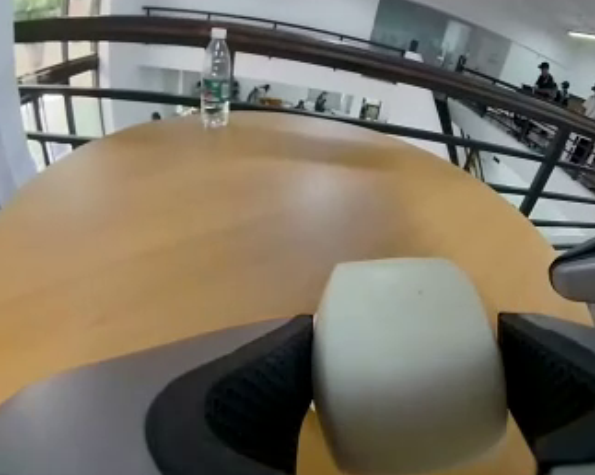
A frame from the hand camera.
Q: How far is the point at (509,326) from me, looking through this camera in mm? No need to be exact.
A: 68 mm.
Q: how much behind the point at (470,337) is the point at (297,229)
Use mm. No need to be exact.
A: 348 mm.
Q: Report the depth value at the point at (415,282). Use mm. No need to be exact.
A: 79 mm.
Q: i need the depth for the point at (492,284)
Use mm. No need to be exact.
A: 336 mm.
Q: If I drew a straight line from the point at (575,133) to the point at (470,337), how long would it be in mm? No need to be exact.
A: 1326 mm.
